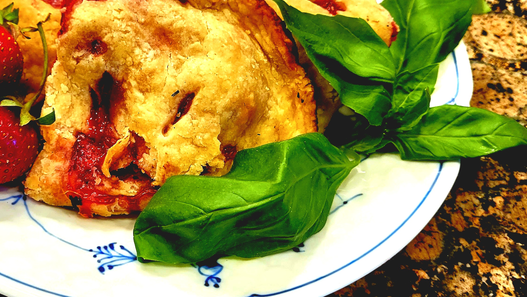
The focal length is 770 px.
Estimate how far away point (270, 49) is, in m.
0.289
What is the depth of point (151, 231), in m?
0.249
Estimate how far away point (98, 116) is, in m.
0.282
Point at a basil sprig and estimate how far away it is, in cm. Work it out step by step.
Position in the image: (310, 160)
Opposite edges: (140, 260), (487, 8)
Size in the image = sqrt((487 - 140)^2 + (260 - 8)^2) = 429 px
Real size ≈ 15.4 cm
Distance = focal length * real size / size in the image = 770 * 15.4 / 429 = 27.6 cm
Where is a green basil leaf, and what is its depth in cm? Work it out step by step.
Position in the image: (245, 203)
Opposite edges: (136, 243), (357, 162)
Size in the image = sqrt((357 - 136)^2 + (243 - 162)^2) = 235 px
Real size ≈ 7.6 cm
Distance = focal length * real size / size in the image = 770 * 7.6 / 235 = 24.9 cm
